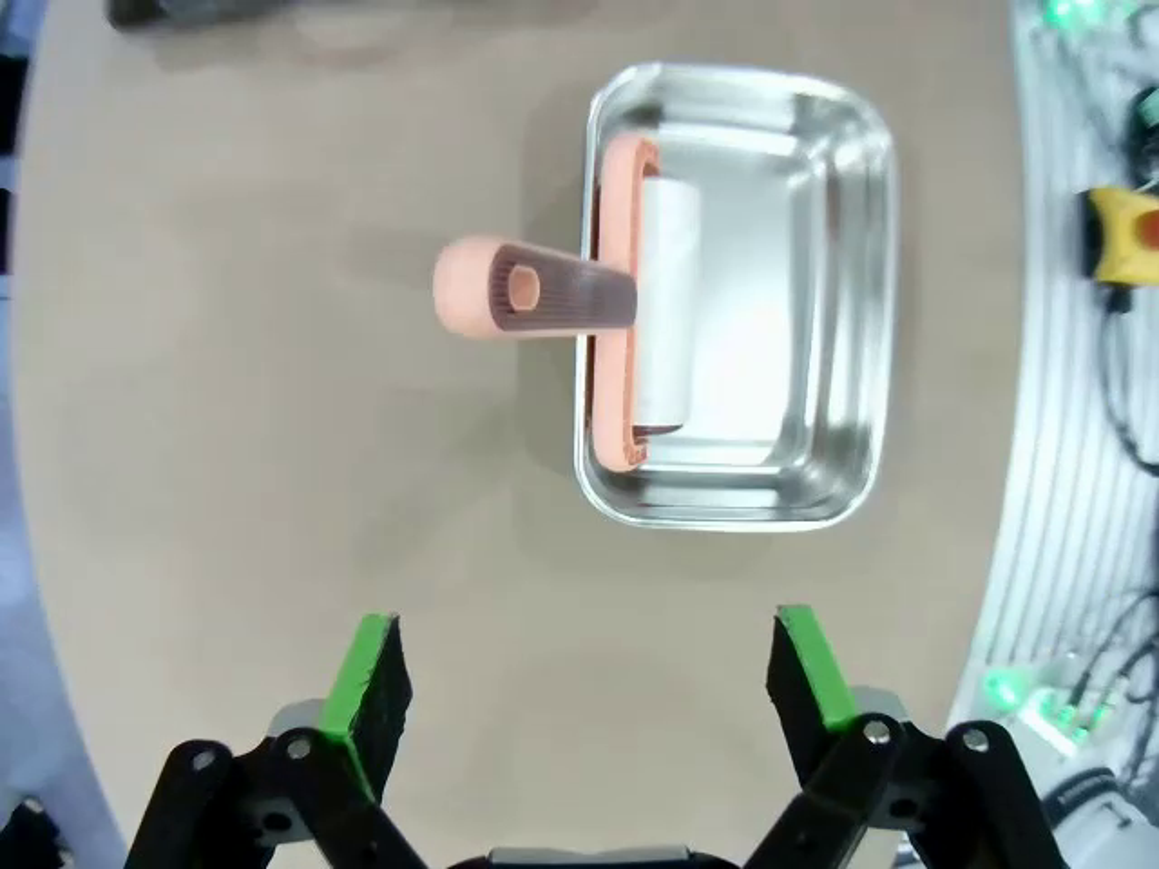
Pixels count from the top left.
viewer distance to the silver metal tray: 0.286 m
